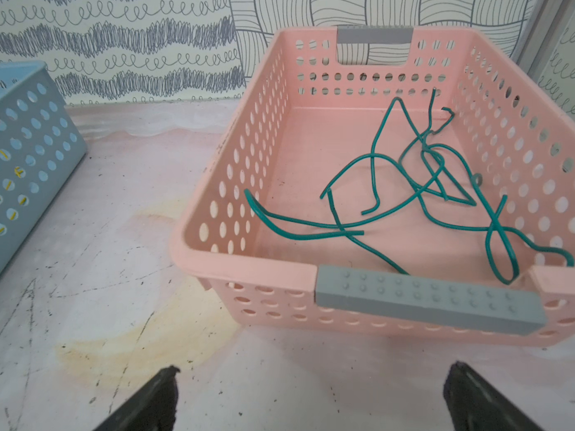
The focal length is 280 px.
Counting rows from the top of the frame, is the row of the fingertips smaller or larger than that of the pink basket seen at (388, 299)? The row number is larger for the fingertips.
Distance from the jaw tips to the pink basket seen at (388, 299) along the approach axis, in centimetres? 1.5 centimetres ahead.
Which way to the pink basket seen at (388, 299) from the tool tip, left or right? Going by the photo, right.
